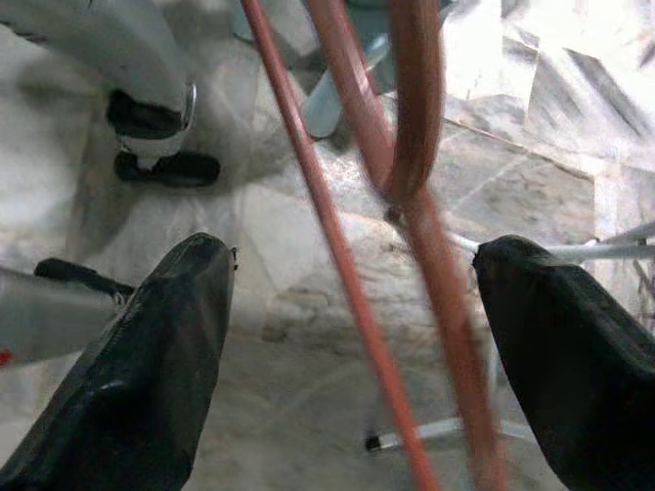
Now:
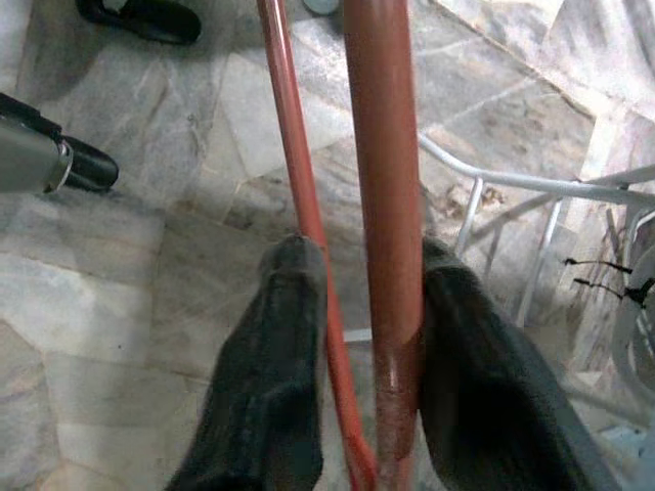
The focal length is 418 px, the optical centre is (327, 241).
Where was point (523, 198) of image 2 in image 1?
hidden
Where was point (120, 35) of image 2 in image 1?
[151, 187]
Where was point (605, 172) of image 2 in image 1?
[618, 226]
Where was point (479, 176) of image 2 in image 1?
hidden
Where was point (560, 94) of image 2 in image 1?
[553, 164]
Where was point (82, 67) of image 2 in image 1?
[121, 219]
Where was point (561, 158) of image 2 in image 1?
[572, 219]
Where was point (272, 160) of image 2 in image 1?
[297, 271]
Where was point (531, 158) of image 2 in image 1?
[543, 225]
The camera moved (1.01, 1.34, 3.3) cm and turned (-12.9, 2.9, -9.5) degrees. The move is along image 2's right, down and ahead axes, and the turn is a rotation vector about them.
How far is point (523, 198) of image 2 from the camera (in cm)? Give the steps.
Same point in image 1: hidden, so can't triangulate
Depth: about 103.3 cm
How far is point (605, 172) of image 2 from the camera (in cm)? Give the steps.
Same point in image 1: (618, 226)
Lens distortion: small
Corrected for the turn = (618, 226) rotated by (12.9, -2.9, 9.5) degrees = (599, 179)
Disparity in y = 179 - 172 = 7 px, too small to triangulate
Depth: about 110.8 cm
